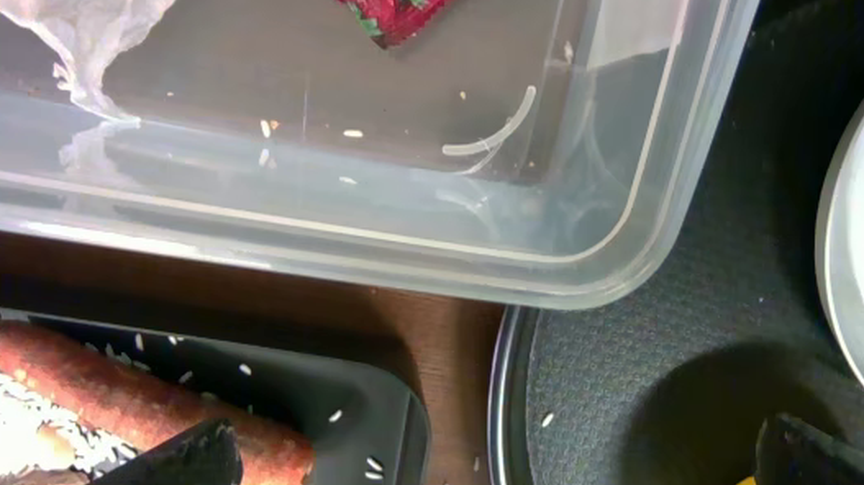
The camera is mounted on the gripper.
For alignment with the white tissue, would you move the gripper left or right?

Looks like left.

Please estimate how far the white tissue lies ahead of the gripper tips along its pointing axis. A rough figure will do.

Roughly 10 centimeters.

